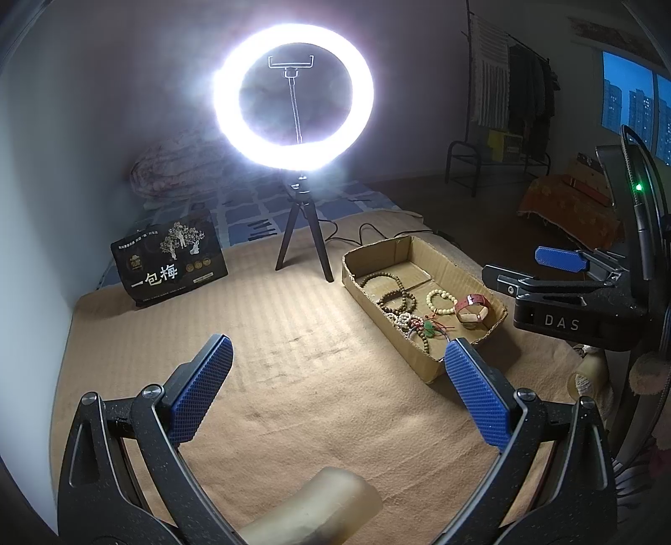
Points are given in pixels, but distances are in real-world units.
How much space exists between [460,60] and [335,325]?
214.6cm

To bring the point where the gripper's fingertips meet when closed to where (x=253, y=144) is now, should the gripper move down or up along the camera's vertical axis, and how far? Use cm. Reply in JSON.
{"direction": "up", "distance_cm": 23.2}

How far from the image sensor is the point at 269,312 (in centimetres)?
44.1

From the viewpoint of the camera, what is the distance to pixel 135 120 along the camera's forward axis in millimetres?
895

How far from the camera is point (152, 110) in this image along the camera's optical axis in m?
0.91

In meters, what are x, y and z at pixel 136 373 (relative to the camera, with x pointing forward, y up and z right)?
(0.315, -0.187, -0.342)

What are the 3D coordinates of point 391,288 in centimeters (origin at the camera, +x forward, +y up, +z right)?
(46.5, -4.4, 10.2)

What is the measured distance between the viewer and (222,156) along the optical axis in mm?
1000

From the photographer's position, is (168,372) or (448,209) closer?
(168,372)

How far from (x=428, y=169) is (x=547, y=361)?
2.02 meters

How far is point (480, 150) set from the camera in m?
1.69

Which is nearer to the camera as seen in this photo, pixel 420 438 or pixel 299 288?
pixel 420 438

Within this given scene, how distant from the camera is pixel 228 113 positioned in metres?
0.33

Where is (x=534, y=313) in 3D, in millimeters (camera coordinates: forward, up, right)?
(109, -27, 110)

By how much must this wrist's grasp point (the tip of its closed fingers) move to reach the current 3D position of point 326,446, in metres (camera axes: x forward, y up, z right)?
(0.122, -0.183, -0.012)

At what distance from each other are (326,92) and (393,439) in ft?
1.69

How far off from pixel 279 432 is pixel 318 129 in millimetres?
459

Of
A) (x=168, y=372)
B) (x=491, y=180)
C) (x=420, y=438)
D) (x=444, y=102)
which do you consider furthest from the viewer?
(x=491, y=180)

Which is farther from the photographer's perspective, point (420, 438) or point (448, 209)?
point (448, 209)

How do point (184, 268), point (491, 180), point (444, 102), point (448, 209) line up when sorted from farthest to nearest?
point (491, 180) > point (444, 102) > point (448, 209) > point (184, 268)

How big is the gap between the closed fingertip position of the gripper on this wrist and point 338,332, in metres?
0.28

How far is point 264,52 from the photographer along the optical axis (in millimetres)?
287

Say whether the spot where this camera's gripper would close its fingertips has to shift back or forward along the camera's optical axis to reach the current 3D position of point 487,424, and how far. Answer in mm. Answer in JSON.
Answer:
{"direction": "back", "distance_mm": 66}

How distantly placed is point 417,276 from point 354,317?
15.8 centimetres

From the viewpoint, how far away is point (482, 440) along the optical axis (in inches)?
9.09

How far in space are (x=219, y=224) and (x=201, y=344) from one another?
48.2 centimetres

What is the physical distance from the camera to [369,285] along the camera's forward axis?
0.47 metres
